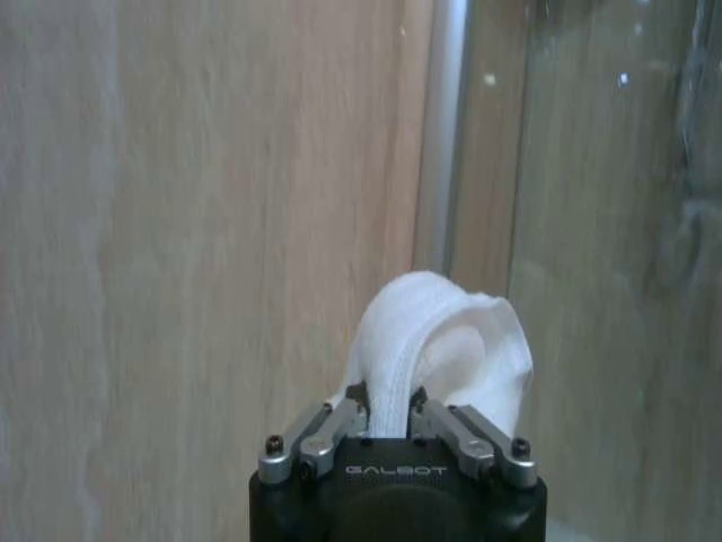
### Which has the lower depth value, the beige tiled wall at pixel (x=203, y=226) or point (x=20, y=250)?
point (x=20, y=250)

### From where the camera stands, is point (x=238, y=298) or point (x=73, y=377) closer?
point (x=73, y=377)

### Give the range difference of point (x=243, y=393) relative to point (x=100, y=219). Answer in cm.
8.2 cm

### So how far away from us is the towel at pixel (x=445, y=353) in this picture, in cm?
21.2 cm

